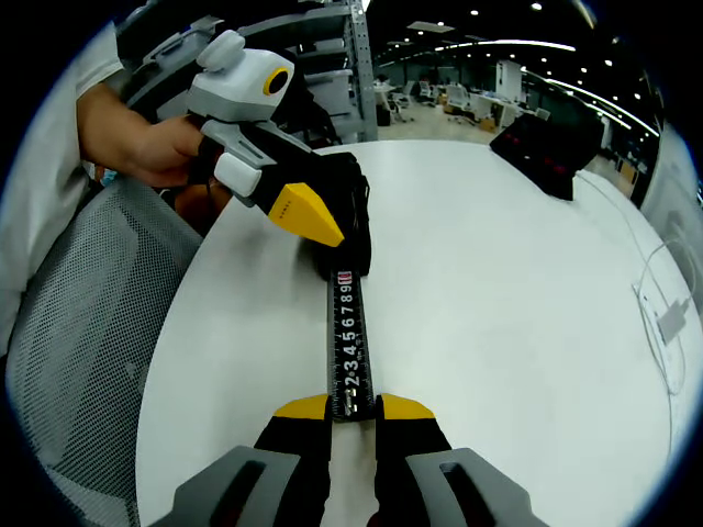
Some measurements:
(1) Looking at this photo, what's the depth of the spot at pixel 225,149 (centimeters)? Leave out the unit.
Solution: 12.2
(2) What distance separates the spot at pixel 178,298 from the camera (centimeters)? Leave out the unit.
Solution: 19.9
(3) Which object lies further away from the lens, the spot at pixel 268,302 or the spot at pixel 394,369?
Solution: spot at pixel 268,302
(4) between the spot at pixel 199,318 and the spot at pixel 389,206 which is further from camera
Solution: spot at pixel 389,206
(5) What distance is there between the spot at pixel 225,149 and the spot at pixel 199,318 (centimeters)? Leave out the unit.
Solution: 14.9
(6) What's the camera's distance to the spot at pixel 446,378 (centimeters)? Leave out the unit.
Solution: 13.3
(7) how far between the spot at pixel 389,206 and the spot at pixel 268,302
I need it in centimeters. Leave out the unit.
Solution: 16.9
